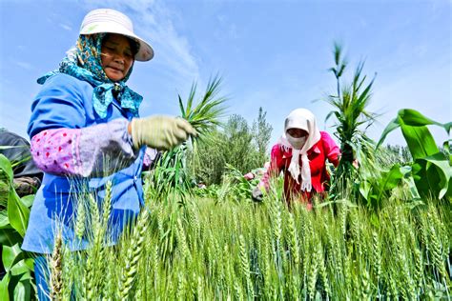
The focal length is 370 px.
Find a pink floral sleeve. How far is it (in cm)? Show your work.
Pixel: (84, 149)
Endpoints: (31, 153), (137, 150)
Apparent span = √((137 - 31)² + (153 - 150)²) = 106 px
Real span ≈ 29.7 cm
Depth = focal length · real span / apparent span = 370 · 29.7 / 106 = 103.7 cm
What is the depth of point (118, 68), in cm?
135.7
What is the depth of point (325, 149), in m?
2.551
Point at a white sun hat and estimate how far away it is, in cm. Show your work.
Pixel: (114, 27)
Endpoints: (88, 13), (153, 50)
Apparent span = √((153 - 88)² + (50 - 13)²) = 75 px
Real span ≈ 27.4 cm
Depth = focal length · real span / apparent span = 370 · 27.4 / 75 = 135.2 cm
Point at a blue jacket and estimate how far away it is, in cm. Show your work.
Pixel: (66, 190)
Endpoints: (71, 77), (81, 249)
Apparent span = √((81 - 71)² + (249 - 77)²) = 172 px
Real span ≈ 55.0 cm
Depth = focal length · real span / apparent span = 370 · 55.0 / 172 = 118.3 cm
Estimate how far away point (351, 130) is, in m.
1.731
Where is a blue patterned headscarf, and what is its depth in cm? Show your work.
Pixel: (96, 75)
Endpoints: (69, 50), (137, 114)
Apparent span = √((137 - 69)² + (114 - 50)²) = 93 px
Real span ≈ 33.6 cm
Depth = focal length · real span / apparent span = 370 · 33.6 / 93 = 133.7 cm
